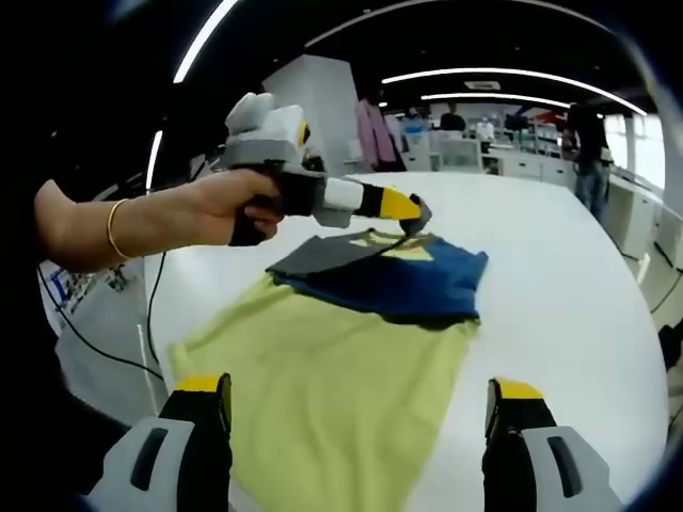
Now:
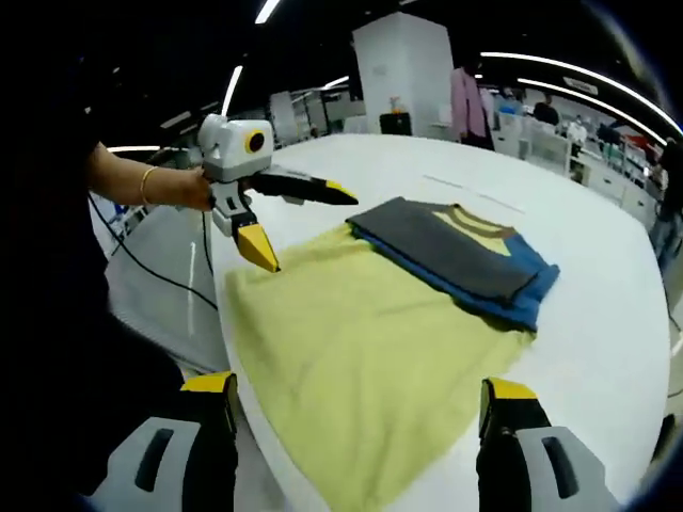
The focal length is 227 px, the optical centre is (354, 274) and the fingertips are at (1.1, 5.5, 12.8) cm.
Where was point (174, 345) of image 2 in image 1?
[129, 419]
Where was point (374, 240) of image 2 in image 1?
[295, 282]
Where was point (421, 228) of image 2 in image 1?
[339, 259]
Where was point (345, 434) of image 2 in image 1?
[310, 473]
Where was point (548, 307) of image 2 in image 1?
[484, 294]
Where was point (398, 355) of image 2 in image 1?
[341, 384]
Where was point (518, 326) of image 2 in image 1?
[457, 319]
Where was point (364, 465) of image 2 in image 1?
[342, 499]
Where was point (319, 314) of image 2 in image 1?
[256, 365]
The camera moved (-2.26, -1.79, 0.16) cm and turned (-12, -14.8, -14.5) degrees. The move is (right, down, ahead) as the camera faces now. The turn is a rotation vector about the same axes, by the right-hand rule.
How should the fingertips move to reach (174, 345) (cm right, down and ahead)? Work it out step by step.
Same point in image 1: (129, 419)
Lens distortion: too large to triangulate
Depth by eye ≈ 17.3 cm
Right of the camera ≈ -18.8 cm
Down from the camera ≈ 7.4 cm
Offset = (right, down, depth) - fingertips = (-18.8, 7.4, 17.3) - (1.1, 5.5, 12.8) = (-19.9, 1.9, 4.5) cm
Between the fingers? no
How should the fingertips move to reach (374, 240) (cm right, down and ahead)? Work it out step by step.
Same point in image 1: (295, 282)
Lens distortion: too large to triangulate
Depth by eye ≈ 33.5 cm
Right of the camera = (x - centre x) × depth / focal length = (374 - 354) × 33.5 / 227 = 3.0 cm
Down from the camera = (y - centre y) × depth / focal length = (240 - 274) × 33.5 / 227 = -5.0 cm
Offset = (right, down, depth) - fingertips = (3.0, -5.0, 33.5) - (1.1, 5.5, 12.8) = (1.9, -10.5, 20.7) cm
Between the fingers? no
